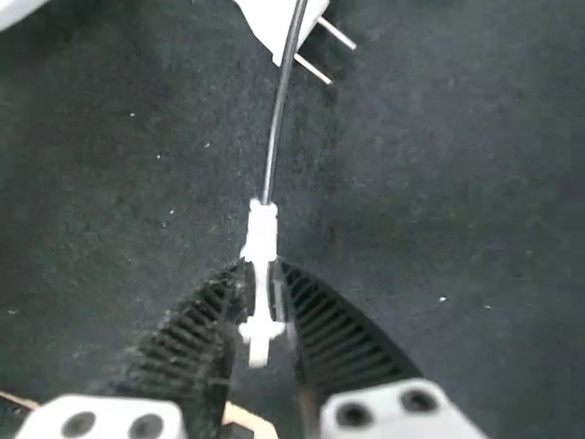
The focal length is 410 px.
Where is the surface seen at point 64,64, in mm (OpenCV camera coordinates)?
(-74, -50, 139)

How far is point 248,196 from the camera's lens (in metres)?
0.158

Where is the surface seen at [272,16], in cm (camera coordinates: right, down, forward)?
(-0.4, -6.1, 13.0)

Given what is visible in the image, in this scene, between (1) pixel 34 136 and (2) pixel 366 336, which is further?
(1) pixel 34 136

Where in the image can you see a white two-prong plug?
(258, 233)

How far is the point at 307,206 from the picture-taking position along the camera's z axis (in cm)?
15.9

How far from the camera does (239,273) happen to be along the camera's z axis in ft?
0.406

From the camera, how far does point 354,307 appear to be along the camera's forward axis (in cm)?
10.6

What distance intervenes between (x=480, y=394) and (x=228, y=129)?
168 mm

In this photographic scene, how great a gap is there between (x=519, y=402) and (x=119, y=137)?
214mm

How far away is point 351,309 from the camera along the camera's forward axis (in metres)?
0.105

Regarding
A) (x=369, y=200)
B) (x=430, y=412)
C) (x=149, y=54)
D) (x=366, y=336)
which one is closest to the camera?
(x=430, y=412)

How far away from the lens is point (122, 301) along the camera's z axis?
6.92 inches

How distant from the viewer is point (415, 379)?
0.272 feet

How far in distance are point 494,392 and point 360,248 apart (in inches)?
4.06

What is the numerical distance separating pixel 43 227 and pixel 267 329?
3.98 inches

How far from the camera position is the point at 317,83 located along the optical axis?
14.2 centimetres

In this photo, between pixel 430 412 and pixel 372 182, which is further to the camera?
pixel 372 182
